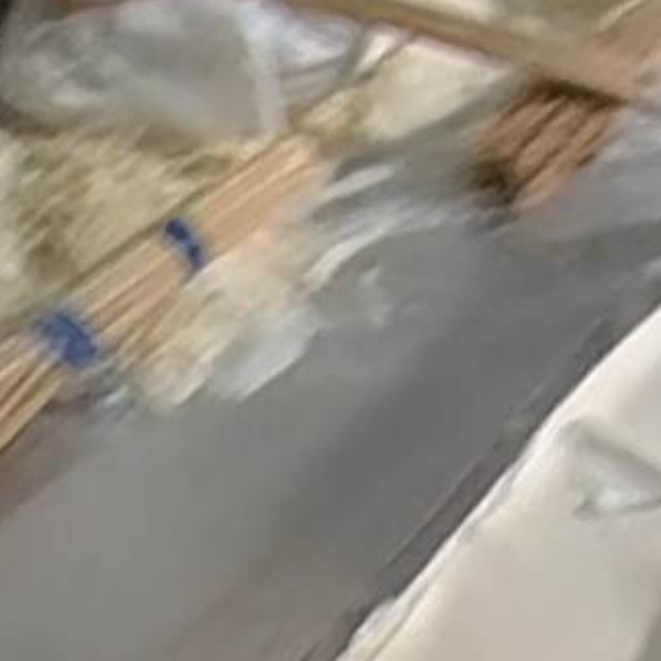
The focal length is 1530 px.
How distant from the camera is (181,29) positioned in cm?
83.8

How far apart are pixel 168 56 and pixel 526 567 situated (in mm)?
412

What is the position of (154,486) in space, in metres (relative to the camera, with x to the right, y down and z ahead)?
(-0.082, 0.073, 0.718)

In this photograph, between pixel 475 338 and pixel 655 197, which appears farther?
pixel 655 197

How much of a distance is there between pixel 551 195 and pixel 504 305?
96 millimetres

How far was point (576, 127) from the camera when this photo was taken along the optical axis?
870 mm

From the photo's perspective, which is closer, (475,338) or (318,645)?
(318,645)

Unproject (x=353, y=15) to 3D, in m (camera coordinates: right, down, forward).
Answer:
(0.013, -0.177, 0.865)

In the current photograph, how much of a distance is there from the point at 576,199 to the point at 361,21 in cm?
15.9

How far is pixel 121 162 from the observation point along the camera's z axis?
84.7 cm

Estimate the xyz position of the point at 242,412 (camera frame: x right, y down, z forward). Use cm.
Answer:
(-4.3, 4.0, 74.4)

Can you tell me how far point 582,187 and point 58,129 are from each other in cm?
29.9

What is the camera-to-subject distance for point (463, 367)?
0.77m

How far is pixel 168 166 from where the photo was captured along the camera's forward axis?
2.796 ft

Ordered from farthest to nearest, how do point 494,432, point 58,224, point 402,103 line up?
point 402,103, point 58,224, point 494,432

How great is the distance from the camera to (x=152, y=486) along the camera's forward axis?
718 mm

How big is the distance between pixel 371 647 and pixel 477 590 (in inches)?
1.67

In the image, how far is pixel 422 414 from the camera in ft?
2.48

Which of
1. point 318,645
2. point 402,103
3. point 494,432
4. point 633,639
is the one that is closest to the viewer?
point 633,639

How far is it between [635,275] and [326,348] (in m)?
0.17

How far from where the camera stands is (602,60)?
866 mm

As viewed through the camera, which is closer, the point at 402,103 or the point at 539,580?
the point at 539,580

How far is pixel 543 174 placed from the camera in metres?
0.87
